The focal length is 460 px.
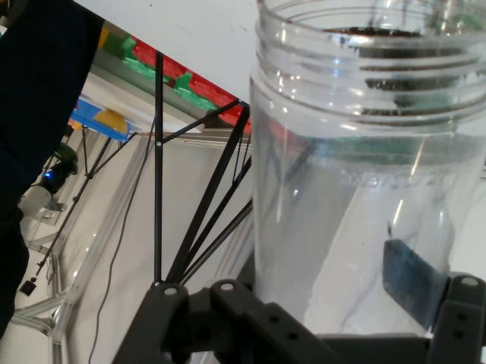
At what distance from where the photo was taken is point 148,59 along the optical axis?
1123 millimetres

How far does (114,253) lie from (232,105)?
165.2cm

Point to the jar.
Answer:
(357, 168)

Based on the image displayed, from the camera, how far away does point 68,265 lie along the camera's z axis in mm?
3006

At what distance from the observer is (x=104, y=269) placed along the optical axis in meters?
2.48

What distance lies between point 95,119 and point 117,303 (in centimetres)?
86.3

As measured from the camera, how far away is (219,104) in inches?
47.95

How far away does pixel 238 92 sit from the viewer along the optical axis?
2.671 feet

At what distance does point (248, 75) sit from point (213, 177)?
38.3cm

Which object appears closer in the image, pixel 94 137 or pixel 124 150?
pixel 124 150

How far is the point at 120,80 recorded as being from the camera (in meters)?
1.34

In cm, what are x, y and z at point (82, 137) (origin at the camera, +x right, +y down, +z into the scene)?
(-119.3, -33.8, 343.4)

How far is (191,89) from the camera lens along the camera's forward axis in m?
1.23

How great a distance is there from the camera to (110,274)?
2.39 m

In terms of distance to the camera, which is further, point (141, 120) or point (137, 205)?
point (137, 205)

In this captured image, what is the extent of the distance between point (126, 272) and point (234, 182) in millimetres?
1253

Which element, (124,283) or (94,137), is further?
(94,137)

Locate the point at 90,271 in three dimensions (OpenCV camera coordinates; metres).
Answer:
(-0.889, 0.526, 2.703)
